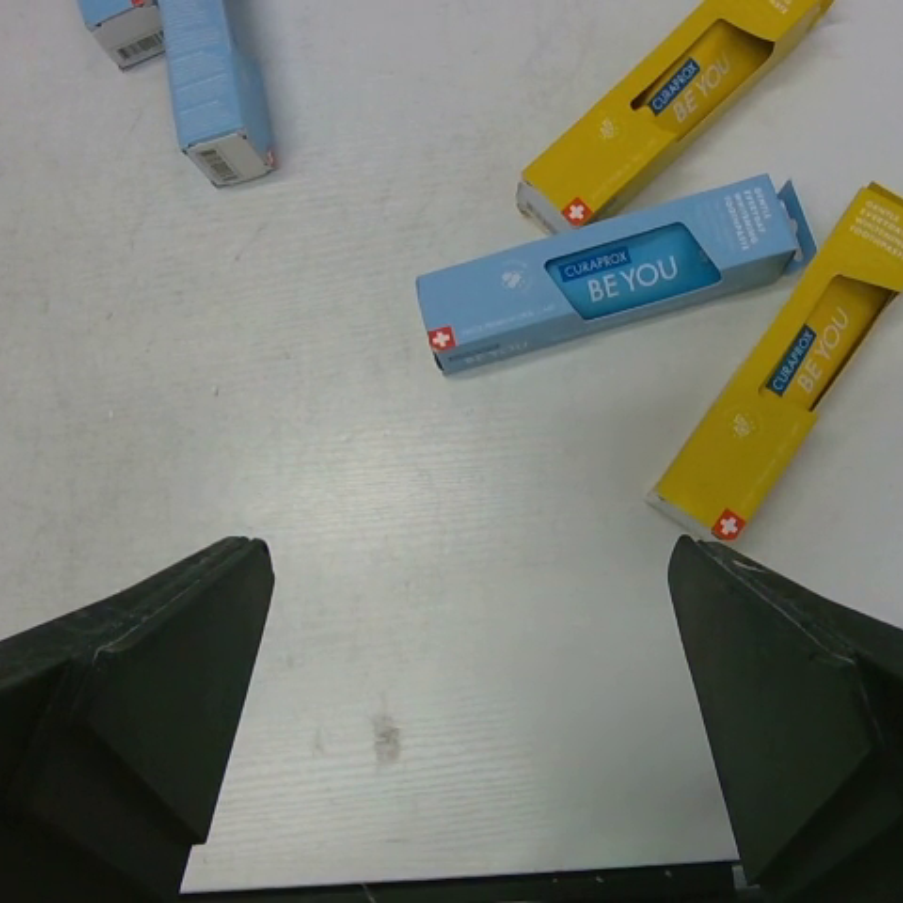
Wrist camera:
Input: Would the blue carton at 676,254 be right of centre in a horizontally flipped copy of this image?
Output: no
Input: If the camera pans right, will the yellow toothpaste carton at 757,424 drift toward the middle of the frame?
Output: yes
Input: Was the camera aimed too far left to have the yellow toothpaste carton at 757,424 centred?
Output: yes
